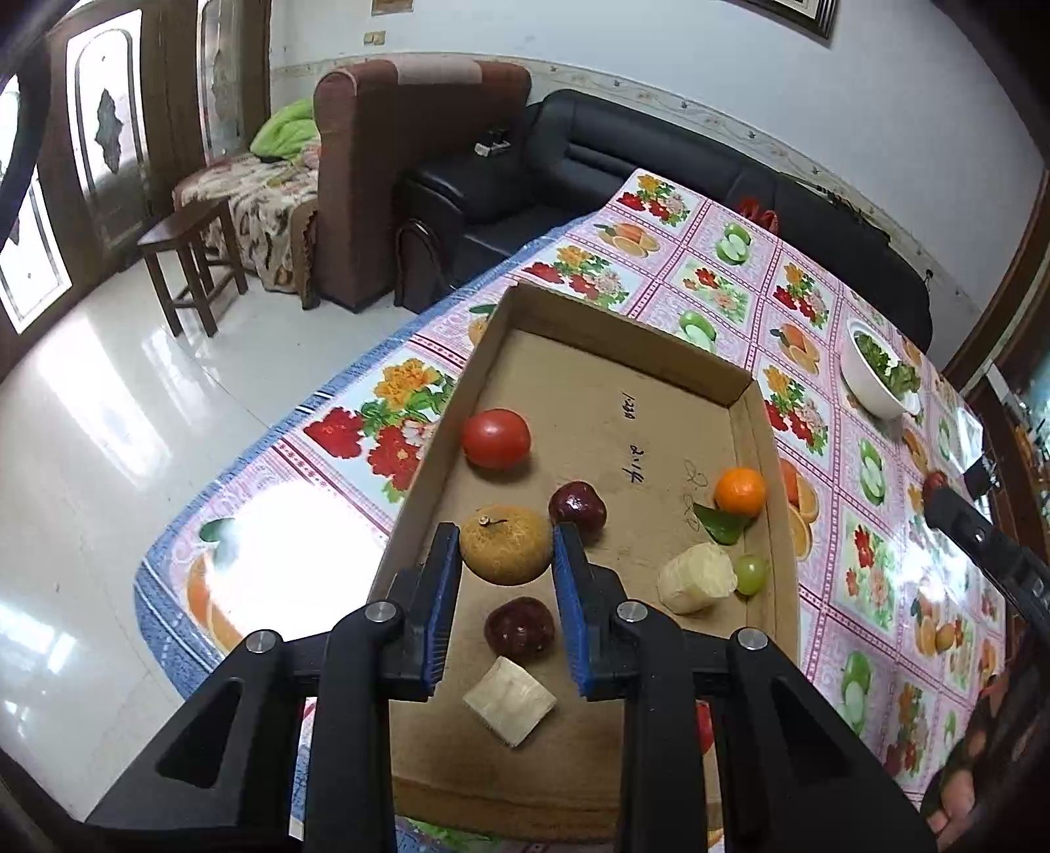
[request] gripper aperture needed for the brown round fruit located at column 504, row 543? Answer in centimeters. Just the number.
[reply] 2.6
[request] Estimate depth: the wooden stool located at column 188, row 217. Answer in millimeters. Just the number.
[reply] 1040
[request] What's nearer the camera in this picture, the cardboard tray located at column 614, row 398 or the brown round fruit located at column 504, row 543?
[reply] brown round fruit
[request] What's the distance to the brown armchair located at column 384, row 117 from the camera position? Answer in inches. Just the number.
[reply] 35.6
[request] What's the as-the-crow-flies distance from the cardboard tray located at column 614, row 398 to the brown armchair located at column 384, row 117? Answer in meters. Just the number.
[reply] 1.194
